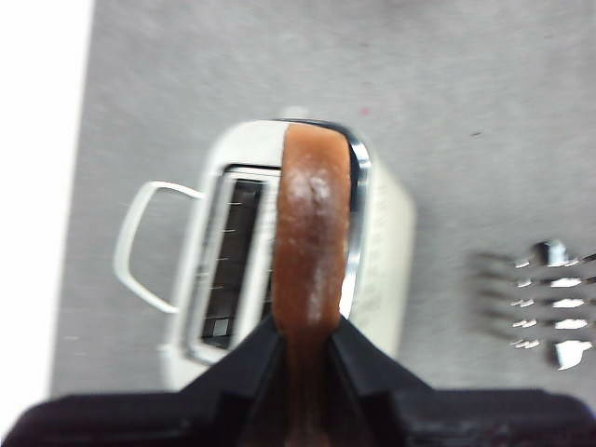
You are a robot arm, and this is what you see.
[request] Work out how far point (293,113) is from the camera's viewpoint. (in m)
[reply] 0.566 metres
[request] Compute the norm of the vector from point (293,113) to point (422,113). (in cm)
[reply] 16.9 centimetres
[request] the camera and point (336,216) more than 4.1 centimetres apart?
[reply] yes
